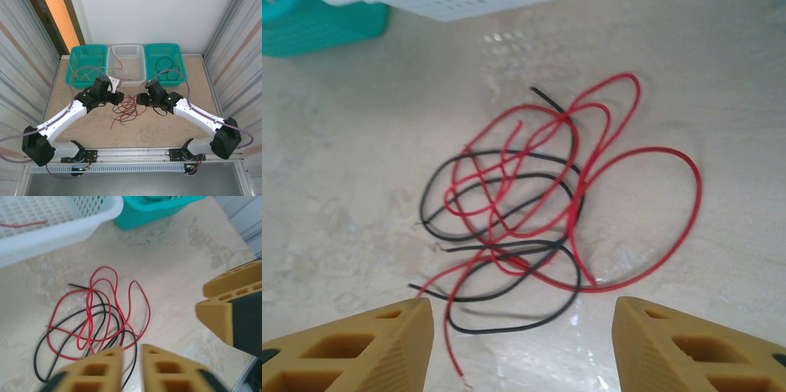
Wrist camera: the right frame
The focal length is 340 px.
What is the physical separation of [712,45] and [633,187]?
0.345 feet

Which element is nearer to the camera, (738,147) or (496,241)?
(738,147)

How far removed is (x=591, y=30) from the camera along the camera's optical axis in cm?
25.7

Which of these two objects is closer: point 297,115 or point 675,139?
point 675,139

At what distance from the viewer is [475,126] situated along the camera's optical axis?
11.74 inches

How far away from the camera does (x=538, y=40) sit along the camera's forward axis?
27.7 cm

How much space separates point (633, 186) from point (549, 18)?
15.3cm

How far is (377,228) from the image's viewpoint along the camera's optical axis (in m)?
0.34

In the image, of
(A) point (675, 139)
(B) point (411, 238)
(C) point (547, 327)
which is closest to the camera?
(A) point (675, 139)

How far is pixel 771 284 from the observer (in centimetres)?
19.9

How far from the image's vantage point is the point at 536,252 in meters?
0.26

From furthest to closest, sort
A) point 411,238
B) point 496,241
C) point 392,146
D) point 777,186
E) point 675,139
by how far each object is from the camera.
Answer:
1. point 392,146
2. point 411,238
3. point 496,241
4. point 675,139
5. point 777,186

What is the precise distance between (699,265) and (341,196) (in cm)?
34.8

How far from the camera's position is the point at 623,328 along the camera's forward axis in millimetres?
86

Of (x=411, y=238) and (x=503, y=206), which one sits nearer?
(x=503, y=206)

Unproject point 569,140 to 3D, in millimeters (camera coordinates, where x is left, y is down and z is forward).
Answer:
(-34, -42, 259)

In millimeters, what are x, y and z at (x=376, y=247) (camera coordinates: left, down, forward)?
(147, 52, 340)

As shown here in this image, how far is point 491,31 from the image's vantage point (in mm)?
298

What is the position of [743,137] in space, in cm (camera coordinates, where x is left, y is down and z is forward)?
(-13.5, -3.6, 20.9)

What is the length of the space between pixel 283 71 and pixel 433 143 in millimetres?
285

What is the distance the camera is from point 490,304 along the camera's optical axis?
0.28 meters

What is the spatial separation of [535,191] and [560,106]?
0.226 ft

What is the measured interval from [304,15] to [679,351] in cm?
35.2
